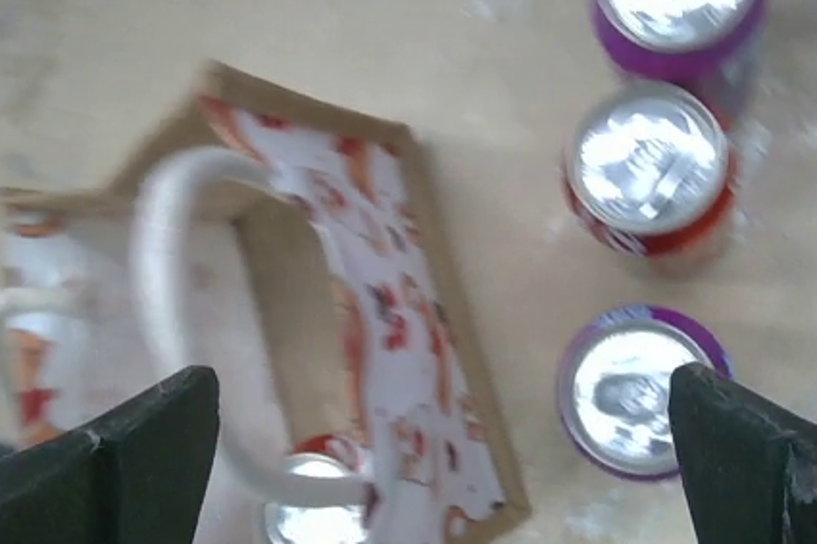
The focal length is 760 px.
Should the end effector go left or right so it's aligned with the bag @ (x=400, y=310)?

Left.

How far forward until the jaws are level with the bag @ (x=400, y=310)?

4.4 in.

